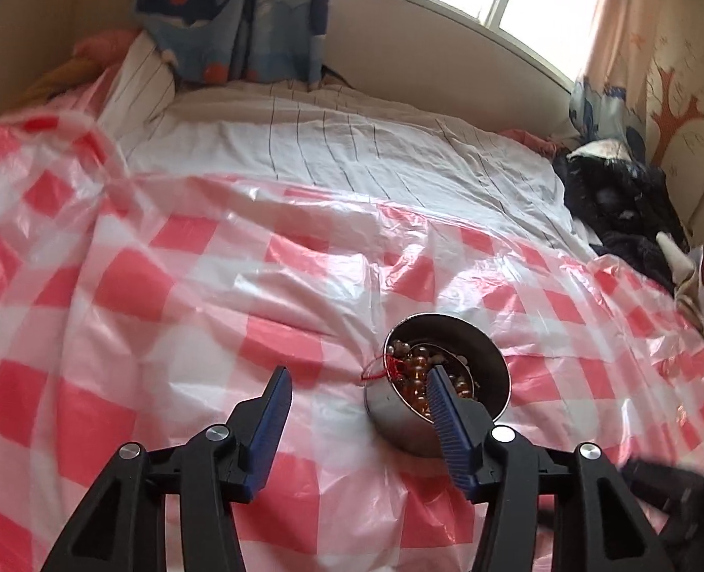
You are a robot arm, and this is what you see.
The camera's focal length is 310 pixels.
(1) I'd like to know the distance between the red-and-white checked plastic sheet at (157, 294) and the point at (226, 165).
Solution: ~311mm
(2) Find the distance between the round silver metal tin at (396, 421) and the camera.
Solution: Somewhere near 183mm.
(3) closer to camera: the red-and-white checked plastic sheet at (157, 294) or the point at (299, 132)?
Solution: The red-and-white checked plastic sheet at (157, 294) is the nearer one.
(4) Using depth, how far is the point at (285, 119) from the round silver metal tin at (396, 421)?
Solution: Close to 608mm.
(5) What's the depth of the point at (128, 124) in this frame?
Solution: Maybe 392mm.
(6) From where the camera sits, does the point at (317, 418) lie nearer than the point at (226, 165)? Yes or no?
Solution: Yes
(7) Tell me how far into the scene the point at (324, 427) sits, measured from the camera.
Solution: I'd say 177mm.
